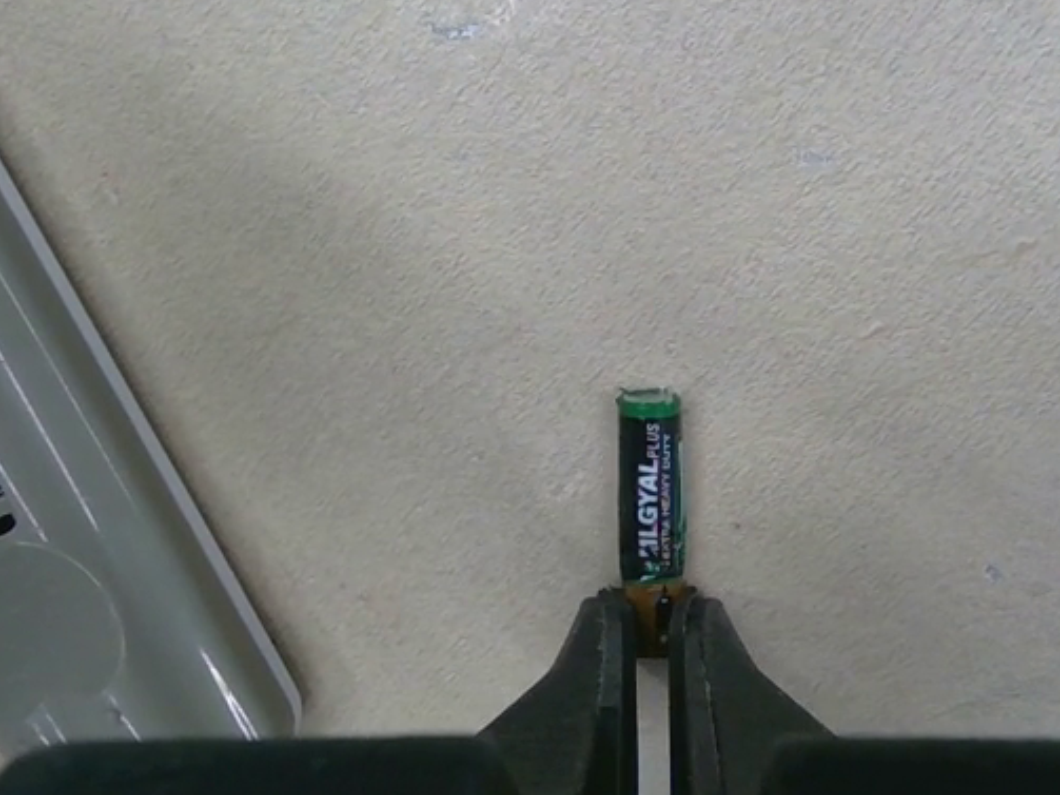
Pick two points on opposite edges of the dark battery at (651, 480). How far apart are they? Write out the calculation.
Real span ≈ 3.0 cm
Edge pixels: (651, 389), (651, 580)
Span in pixels = 580 − 389 = 191 px
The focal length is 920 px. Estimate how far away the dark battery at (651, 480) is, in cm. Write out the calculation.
Distance = focal length × real span / span in pixels = 920 × 3.0 / 191 = 14.5 cm
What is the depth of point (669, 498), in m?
0.143
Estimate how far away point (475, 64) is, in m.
0.133
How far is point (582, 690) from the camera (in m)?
0.095
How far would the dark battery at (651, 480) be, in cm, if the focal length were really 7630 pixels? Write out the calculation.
Distance = focal length × real span / span in pixels = 7630 × 3.0 / 191 = 119.8 cm
